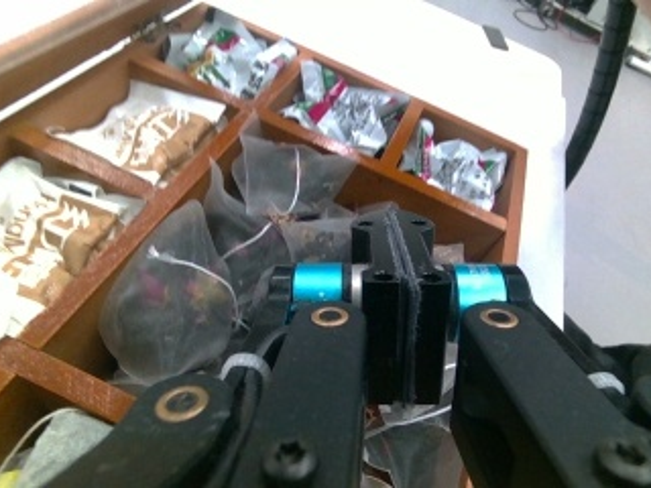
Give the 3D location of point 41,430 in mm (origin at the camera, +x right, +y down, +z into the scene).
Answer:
(-72, 48, 116)

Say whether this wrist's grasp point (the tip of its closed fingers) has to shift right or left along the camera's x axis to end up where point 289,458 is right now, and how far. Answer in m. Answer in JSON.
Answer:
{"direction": "left", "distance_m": 0.020}

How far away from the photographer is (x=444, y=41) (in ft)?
1.376

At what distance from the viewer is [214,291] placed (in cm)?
14.4

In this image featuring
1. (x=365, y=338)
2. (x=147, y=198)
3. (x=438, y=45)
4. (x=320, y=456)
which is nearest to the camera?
(x=320, y=456)

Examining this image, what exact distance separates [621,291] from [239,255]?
4.834 ft

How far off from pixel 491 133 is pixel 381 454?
172 millimetres

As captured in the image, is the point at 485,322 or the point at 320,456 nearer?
the point at 320,456

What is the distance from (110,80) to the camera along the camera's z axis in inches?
7.63

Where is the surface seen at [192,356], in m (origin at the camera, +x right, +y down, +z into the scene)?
(-0.041, 0.035, 0.138)

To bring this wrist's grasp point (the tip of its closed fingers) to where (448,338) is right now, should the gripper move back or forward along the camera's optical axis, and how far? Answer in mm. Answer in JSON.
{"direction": "back", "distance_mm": 22}

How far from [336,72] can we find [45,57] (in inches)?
5.05

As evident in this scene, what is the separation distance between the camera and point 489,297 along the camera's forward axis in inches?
3.42

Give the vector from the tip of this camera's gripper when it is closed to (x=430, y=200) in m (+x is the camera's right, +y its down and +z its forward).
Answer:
(0.029, -0.021, 0.078)

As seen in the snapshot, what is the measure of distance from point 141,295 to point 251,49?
146 mm

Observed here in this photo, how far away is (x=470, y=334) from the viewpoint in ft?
0.232

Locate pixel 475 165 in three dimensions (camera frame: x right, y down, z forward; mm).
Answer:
(72, -38, 208)

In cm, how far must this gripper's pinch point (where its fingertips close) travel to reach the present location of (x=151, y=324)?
7.8

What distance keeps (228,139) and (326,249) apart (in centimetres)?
6.2

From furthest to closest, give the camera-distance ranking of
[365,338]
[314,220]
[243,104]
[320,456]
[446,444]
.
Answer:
[243,104]
[314,220]
[446,444]
[365,338]
[320,456]

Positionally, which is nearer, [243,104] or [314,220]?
[314,220]

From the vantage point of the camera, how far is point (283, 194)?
17.1cm

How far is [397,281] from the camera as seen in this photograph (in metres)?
0.086

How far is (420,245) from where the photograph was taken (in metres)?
0.103

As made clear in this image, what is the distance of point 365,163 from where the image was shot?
19.0 cm
